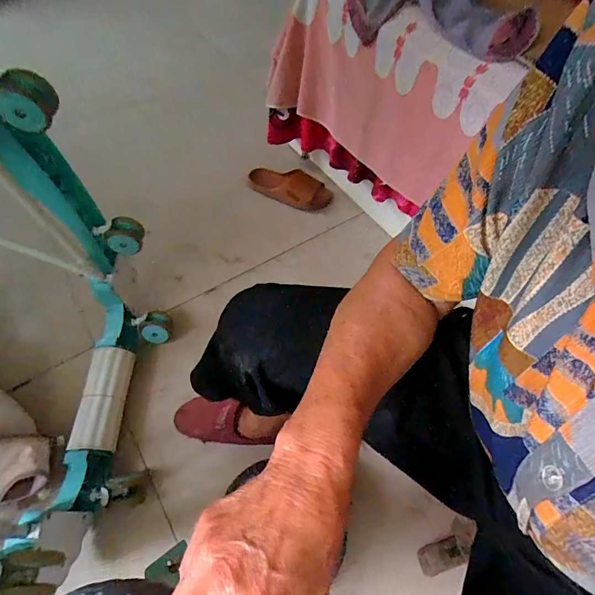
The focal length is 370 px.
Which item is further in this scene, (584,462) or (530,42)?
(530,42)

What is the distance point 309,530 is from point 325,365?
0.368 ft

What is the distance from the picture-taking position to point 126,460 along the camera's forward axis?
0.644m

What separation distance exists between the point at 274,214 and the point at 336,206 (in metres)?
0.177

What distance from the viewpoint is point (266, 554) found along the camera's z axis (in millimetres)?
196

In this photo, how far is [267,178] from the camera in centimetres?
102.3

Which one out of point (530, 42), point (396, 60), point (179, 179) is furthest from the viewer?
point (179, 179)

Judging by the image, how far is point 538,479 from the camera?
0.832ft

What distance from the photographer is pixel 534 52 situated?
1.898ft

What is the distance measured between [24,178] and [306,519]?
23.51 inches

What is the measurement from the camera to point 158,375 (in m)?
0.747

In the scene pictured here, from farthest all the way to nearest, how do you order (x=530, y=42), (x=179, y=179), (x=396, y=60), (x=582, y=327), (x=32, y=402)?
(x=179, y=179) > (x=32, y=402) > (x=396, y=60) > (x=530, y=42) > (x=582, y=327)

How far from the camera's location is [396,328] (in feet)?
0.979

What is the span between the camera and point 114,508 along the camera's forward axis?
58.6 centimetres

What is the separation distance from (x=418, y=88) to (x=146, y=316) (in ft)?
2.212

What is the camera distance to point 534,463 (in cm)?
25.8

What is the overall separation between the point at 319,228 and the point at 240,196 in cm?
23.1

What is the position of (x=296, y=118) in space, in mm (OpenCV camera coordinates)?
(-2, -488, 1020)

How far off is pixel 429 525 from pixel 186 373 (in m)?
0.528

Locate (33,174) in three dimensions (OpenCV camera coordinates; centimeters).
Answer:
(-38.3, -17.9, 54.0)

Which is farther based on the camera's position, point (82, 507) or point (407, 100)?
point (407, 100)

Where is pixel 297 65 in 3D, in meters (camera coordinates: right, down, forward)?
(-0.001, -0.641, 1.033)

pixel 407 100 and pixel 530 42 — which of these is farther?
pixel 407 100
